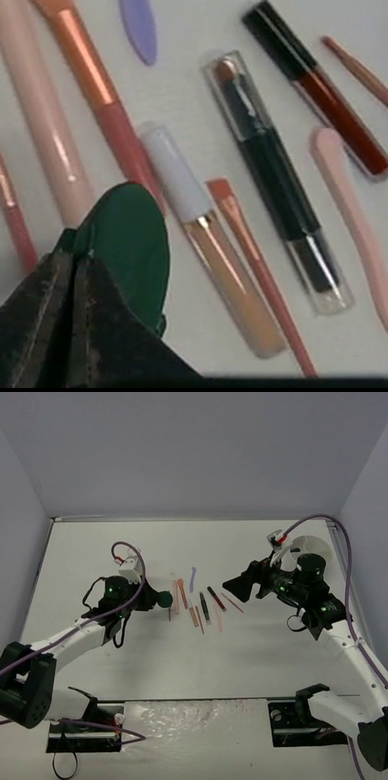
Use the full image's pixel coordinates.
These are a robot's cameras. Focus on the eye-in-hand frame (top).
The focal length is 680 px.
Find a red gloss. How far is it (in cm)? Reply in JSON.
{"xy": [327, 99], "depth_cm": 31.2}
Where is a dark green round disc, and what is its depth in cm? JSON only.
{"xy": [134, 255], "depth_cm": 16.3}
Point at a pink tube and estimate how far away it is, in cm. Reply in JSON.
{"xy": [40, 106], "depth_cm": 25.4}
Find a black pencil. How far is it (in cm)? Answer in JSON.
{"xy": [273, 175], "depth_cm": 28.6}
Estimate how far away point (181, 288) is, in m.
0.27
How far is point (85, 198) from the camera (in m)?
0.26
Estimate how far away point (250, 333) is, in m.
0.28
